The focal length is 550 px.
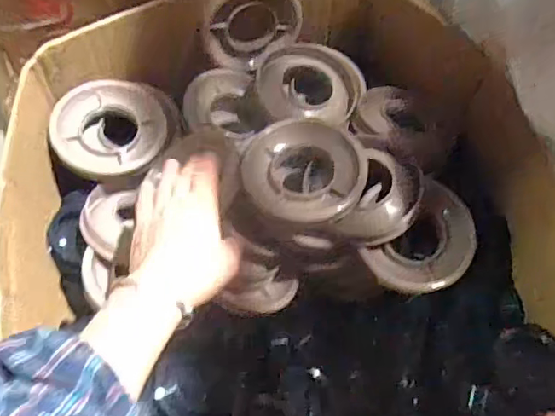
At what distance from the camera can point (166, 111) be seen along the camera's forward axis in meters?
0.653

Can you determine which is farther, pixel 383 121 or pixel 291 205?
pixel 383 121

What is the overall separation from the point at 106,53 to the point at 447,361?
0.528 m

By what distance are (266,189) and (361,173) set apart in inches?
3.92

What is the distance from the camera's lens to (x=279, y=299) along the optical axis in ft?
1.987

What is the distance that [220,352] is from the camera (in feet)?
1.939

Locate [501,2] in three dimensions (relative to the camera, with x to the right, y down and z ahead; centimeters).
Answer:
(22.7, -20.7, 55.2)

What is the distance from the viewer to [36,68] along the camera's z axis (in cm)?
58.2

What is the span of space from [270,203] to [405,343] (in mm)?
228

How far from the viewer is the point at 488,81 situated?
2.088 ft

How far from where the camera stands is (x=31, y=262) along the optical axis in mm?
539

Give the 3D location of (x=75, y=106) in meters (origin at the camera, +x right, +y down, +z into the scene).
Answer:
(-0.231, -0.115, 0.623)

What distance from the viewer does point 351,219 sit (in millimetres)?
587

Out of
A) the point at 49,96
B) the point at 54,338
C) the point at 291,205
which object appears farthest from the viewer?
the point at 49,96

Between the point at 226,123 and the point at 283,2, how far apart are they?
163mm

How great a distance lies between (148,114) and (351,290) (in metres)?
0.317

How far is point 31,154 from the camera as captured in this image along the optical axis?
582mm

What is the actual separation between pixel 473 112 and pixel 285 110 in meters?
0.229

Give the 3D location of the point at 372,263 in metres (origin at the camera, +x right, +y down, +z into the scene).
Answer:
(0.098, 0.058, 0.566)

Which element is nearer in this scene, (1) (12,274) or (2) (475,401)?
(1) (12,274)

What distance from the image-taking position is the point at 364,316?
638 millimetres

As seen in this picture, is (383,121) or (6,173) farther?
(383,121)

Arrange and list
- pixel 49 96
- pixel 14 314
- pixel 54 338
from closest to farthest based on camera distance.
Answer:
pixel 54 338 → pixel 14 314 → pixel 49 96
